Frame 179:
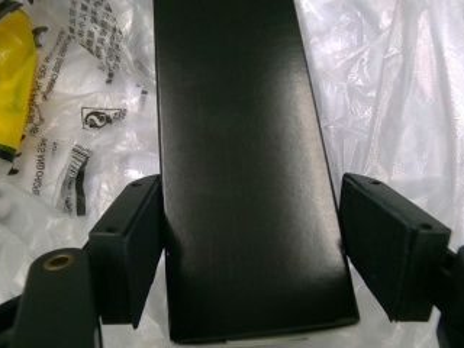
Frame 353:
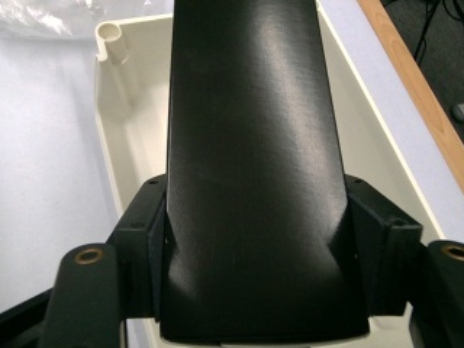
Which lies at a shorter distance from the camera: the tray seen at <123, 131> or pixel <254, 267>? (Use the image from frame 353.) pixel <254, 267>
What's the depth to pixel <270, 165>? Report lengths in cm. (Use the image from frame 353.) 9 cm
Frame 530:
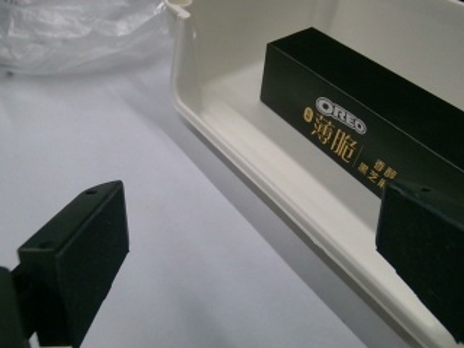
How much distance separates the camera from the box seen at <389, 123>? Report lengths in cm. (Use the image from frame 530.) 19 cm
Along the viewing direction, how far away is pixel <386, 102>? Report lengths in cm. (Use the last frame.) 20 cm
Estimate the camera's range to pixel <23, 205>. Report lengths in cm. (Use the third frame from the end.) 13 cm
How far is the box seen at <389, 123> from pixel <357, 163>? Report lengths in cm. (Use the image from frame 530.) 4 cm
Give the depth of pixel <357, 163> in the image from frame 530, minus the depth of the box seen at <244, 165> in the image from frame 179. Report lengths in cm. 14 cm
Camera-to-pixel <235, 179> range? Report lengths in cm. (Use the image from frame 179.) 8 cm
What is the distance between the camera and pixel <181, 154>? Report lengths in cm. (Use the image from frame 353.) 9 cm
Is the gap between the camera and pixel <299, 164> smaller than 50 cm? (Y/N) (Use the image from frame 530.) Y
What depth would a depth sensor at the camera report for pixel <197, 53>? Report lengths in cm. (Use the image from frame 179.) 9 cm
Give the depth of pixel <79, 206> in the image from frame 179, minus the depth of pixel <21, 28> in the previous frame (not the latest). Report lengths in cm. -11 cm
